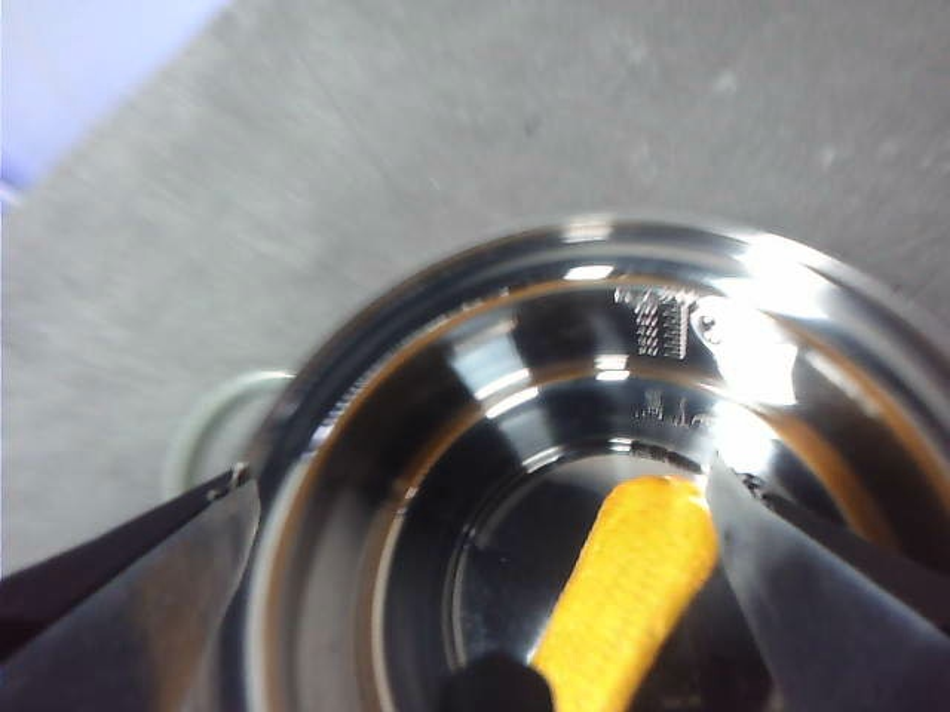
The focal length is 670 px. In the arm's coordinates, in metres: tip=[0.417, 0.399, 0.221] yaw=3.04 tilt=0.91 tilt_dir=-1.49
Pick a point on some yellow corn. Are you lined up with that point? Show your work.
Yellow corn: pixel (647, 555)
Going straight down, the gripper lands at: (554, 587)
Gap right in the picture ≈ 0.031 m
Gap up in the picture ≈ 0.007 m
Picture right, in the arm's axes = (cos(yaw), sin(yaw)) = (cos(3.04), sin(3.04)) = (-0.995, 0.101)
Picture up, in the arm's axes = (-sin(yaw), cos(yaw)) = (-0.101, -0.995)
Move = gap right × picture right + gap up × picture up = 0.031 × (-0.995, 0.101) + 0.007 × (-0.101, -0.995) = (-0.032, -0.004) m
New position = tip + move = (0.417, 0.399) + (-0.032, -0.004) = (0.385, 0.395) m
Distance to move = √((-0.032)² + (-0.004)²) = 0.032 m
Lined up (within 0.02 m)? 0.032 ≥ 0.02, so no
